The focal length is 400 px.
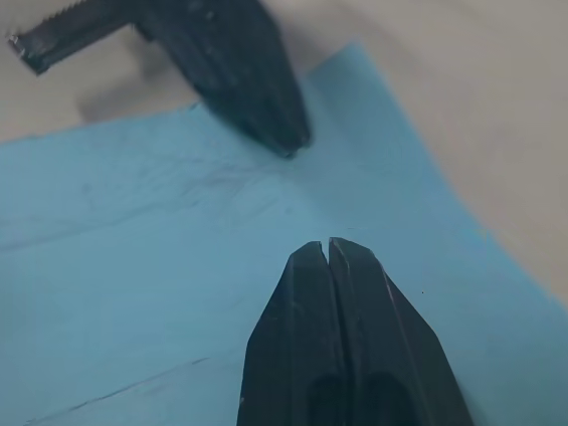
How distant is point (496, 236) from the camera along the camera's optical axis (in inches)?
4.15

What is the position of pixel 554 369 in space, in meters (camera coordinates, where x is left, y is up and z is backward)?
(-0.061, -0.035, -0.086)

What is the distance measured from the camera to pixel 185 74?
0.409ft

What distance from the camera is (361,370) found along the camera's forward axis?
5.9cm

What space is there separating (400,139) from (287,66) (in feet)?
0.146

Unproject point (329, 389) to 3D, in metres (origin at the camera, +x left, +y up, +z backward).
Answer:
(-0.007, -0.027, -0.059)

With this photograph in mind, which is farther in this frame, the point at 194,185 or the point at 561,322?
the point at 194,185

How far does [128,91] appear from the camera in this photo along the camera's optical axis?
0.465 ft

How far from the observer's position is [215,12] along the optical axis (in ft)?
0.384

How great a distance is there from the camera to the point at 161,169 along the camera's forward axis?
0.133 metres

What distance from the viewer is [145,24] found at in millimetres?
125

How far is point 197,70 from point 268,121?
1.04 inches

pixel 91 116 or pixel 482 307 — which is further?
pixel 91 116

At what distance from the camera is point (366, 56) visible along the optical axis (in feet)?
0.498

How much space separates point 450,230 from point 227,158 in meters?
0.071

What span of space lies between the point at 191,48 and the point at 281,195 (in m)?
0.052

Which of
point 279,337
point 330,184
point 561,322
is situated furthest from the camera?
point 330,184

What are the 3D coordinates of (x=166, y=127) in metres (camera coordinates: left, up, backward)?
(0.040, 0.030, -0.136)

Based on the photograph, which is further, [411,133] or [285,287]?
[411,133]

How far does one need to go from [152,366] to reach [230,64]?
86 millimetres

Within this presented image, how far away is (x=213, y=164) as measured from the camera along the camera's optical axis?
0.128m

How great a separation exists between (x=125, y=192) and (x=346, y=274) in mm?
89

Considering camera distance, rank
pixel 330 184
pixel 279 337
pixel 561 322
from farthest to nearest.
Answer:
1. pixel 330 184
2. pixel 561 322
3. pixel 279 337
